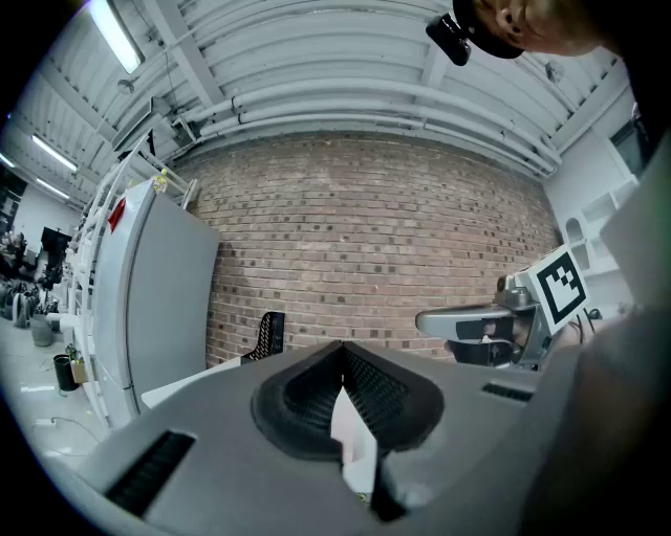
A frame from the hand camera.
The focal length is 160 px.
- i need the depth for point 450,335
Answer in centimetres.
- I'd say 12.3 cm.
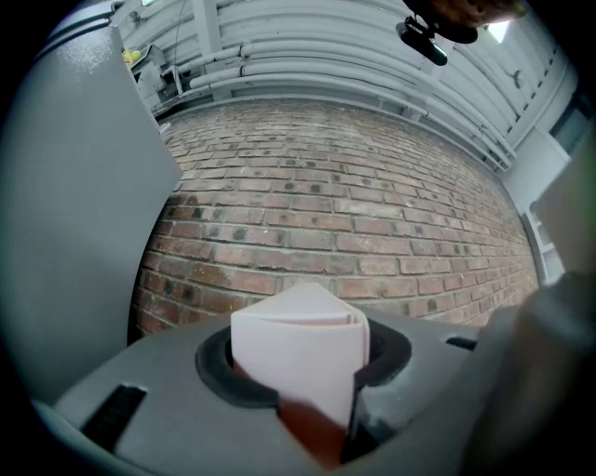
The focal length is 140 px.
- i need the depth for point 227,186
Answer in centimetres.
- I'd say 42.2 cm.
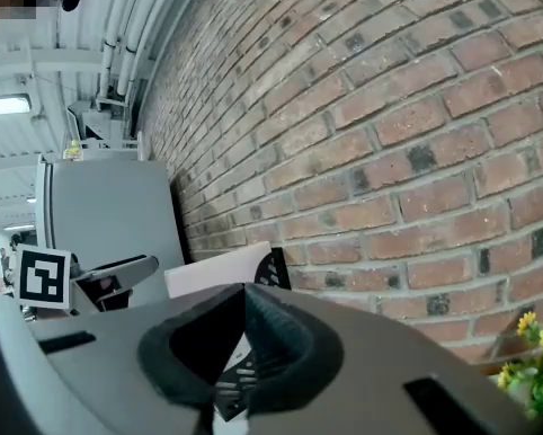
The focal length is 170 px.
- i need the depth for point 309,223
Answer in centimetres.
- I'd say 35.2 cm.
